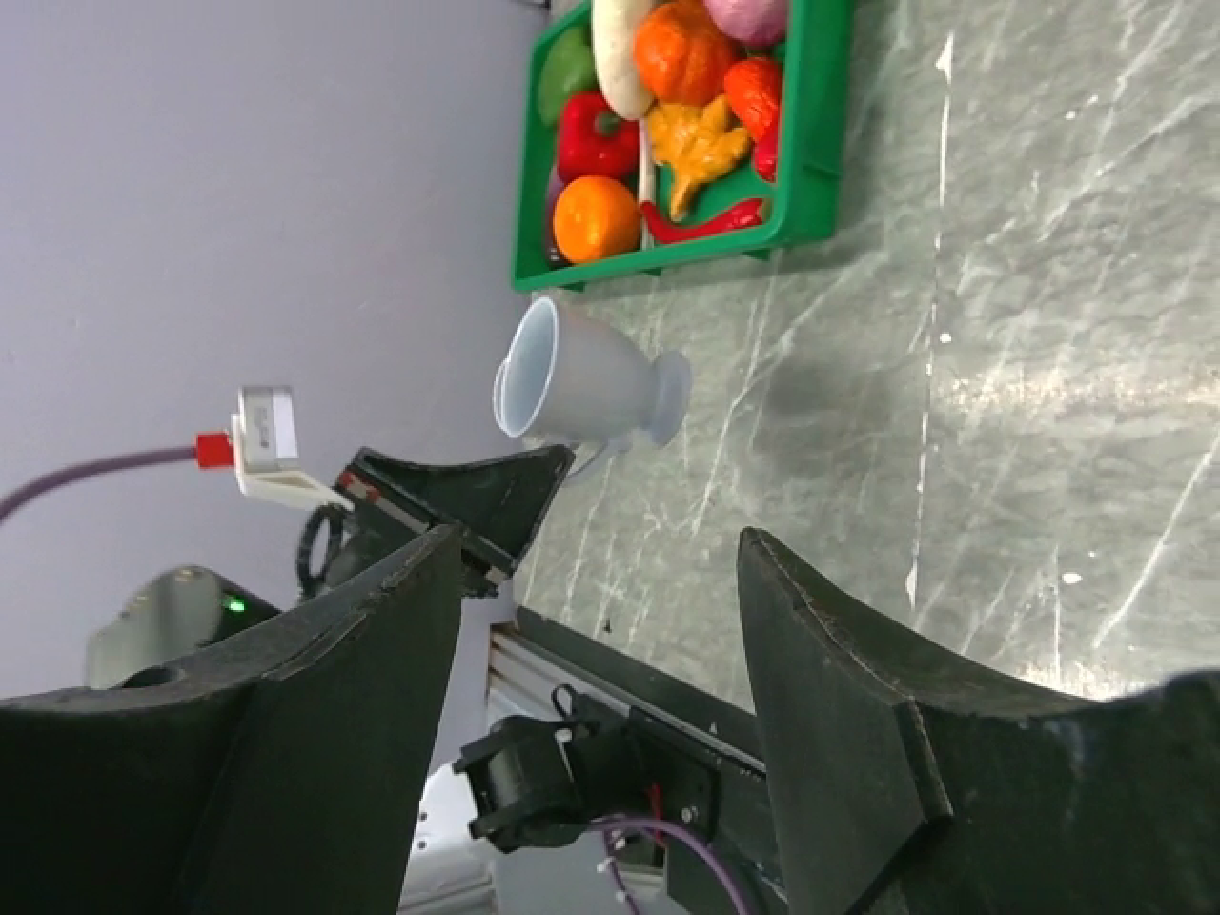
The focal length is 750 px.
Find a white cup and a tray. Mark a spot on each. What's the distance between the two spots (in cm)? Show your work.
White cup: at (574, 386), depth ≈ 42.2 cm
Tray: at (814, 52), depth ≈ 44.7 cm
Gap in the image plane ≈ 24.8 cm
Depth gap = 44.7 − 42.2 = 2.5 cm
Total distance = √(gap in the image plane² + depth gap²) = √(24.8² + 2.5²) = 24.9 cm
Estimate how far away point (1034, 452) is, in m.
0.374
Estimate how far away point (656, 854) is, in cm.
60.0
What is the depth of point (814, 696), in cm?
8.6
